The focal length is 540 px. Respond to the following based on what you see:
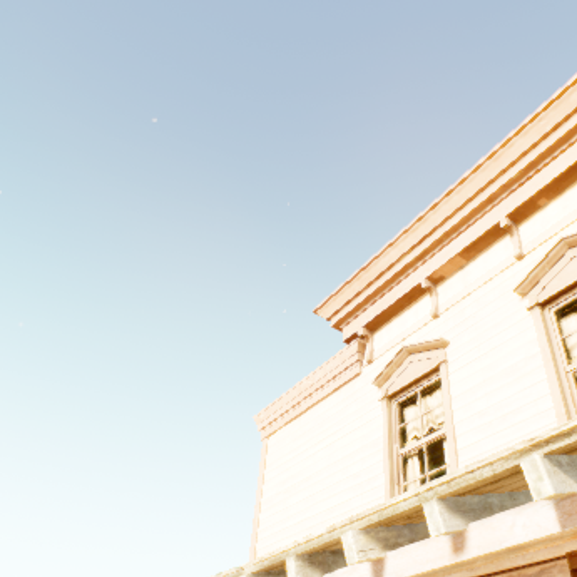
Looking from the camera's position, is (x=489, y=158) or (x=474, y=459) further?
(x=489, y=158)

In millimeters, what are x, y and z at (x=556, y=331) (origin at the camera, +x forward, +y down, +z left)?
(5167, 456, -2773)

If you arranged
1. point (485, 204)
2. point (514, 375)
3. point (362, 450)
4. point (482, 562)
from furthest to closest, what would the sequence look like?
point (362, 450) → point (485, 204) → point (514, 375) → point (482, 562)

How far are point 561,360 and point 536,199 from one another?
2.03 metres

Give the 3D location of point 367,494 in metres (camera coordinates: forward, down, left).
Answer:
(6.67, 2.69, -1.04)

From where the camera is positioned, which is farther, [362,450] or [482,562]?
[362,450]

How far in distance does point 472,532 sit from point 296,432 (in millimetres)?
6511

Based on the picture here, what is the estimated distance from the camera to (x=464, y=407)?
19.0ft

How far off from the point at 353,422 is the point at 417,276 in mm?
2301

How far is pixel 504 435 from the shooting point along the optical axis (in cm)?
511

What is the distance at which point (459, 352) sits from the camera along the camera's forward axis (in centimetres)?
624

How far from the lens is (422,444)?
6271 millimetres

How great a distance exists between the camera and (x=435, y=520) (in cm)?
265

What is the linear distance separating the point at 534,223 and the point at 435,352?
196 centimetres

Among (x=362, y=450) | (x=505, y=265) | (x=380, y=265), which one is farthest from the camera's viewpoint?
(x=380, y=265)

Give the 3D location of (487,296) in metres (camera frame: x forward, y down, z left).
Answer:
(6.20, 0.11, -2.42)

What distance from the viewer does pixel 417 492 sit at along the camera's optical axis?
2720 mm

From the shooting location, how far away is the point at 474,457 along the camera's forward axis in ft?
17.5

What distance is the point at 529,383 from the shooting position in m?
5.11

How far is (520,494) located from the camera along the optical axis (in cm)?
308

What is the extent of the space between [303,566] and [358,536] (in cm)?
73

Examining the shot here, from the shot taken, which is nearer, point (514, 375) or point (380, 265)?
point (514, 375)

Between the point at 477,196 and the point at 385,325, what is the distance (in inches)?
93.1
